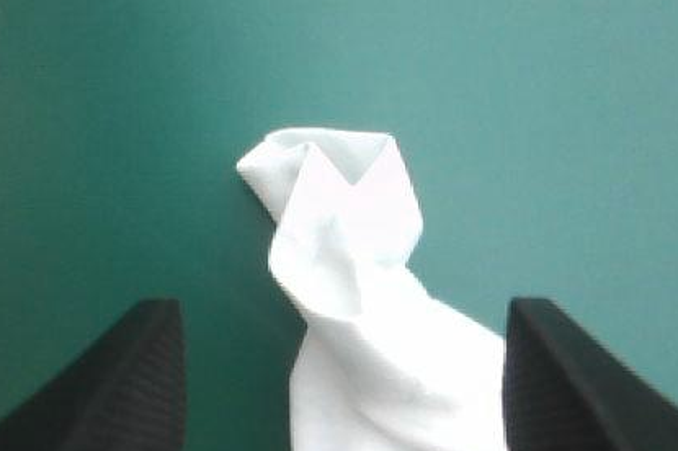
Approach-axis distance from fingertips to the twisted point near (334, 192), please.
0.084 meters
